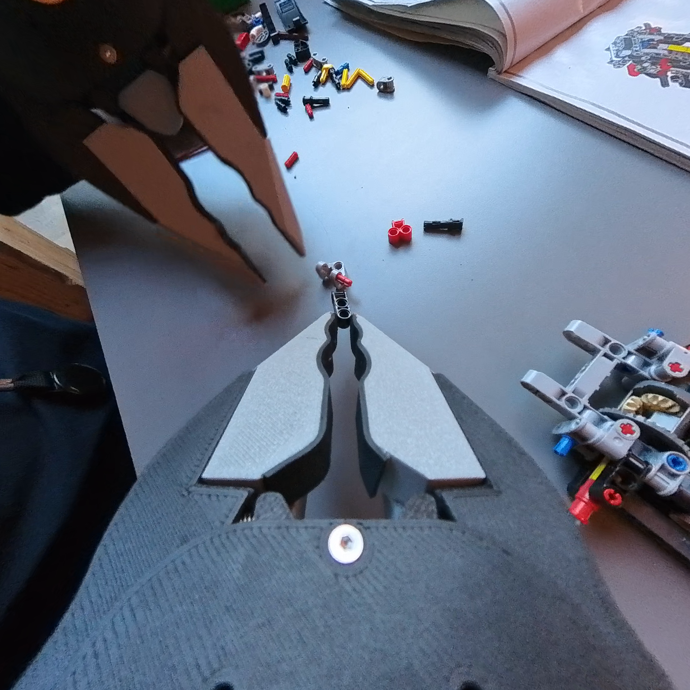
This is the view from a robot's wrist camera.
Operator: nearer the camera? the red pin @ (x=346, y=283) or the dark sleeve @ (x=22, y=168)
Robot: the red pin
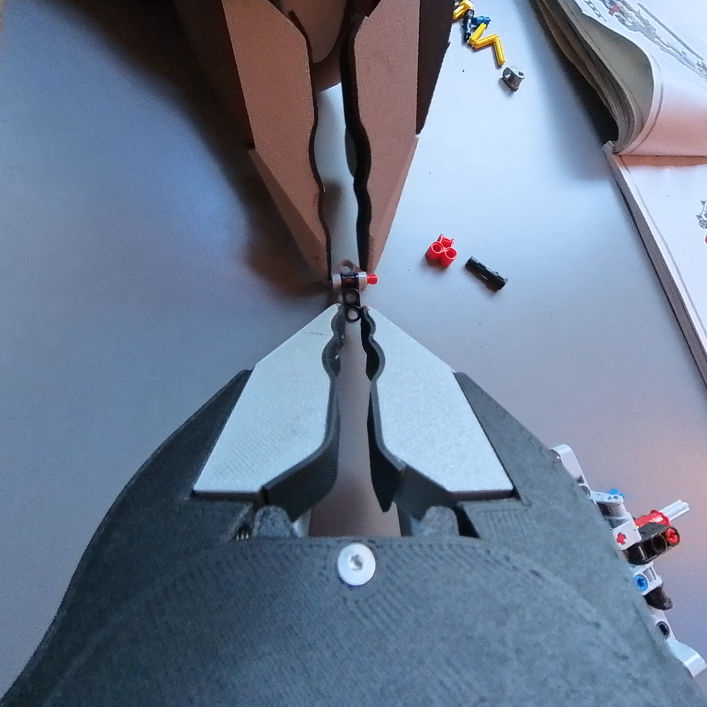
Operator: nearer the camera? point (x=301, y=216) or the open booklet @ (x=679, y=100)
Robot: point (x=301, y=216)
